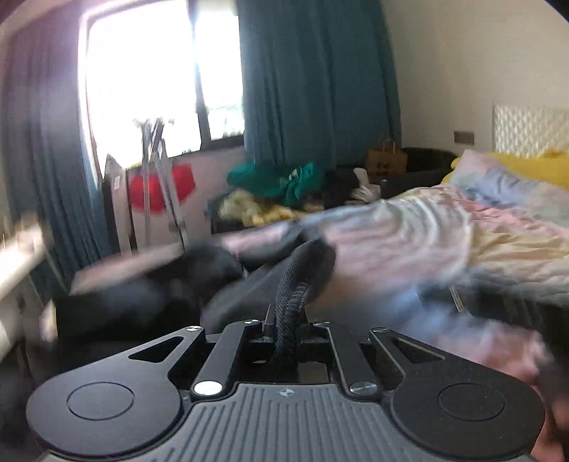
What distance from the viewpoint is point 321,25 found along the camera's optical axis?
4.745 feet

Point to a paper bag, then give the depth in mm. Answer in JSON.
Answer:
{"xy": [386, 162], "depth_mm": 1693}

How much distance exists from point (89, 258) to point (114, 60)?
1493 mm

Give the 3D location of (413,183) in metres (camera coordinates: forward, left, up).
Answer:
(1.247, -0.659, 0.337)

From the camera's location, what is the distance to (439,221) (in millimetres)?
667

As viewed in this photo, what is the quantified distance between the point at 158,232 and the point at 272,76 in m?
1.226

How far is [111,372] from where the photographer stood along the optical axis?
0.057 metres

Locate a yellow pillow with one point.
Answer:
(526, 165)

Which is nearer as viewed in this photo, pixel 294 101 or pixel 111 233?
pixel 111 233

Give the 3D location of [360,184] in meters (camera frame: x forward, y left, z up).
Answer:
(1.482, -0.424, 0.373)

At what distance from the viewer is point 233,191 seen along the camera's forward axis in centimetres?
159.3

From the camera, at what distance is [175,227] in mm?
1227

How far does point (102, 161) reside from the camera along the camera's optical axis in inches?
59.57

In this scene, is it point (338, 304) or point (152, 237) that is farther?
point (152, 237)

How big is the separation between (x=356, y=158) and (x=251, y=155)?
0.788 m

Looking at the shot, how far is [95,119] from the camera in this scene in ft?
4.588

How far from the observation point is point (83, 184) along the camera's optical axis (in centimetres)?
132.6

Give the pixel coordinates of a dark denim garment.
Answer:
(295, 284)

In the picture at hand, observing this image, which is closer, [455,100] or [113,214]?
[113,214]

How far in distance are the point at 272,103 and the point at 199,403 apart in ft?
5.971
